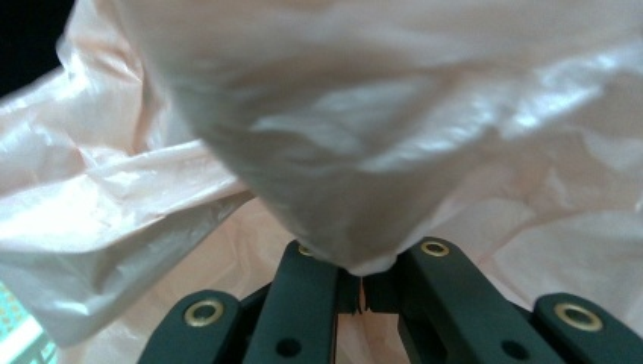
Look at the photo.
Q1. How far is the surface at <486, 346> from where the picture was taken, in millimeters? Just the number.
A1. 49

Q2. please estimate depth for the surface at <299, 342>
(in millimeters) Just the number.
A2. 51

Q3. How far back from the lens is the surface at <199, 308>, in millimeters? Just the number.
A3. 59

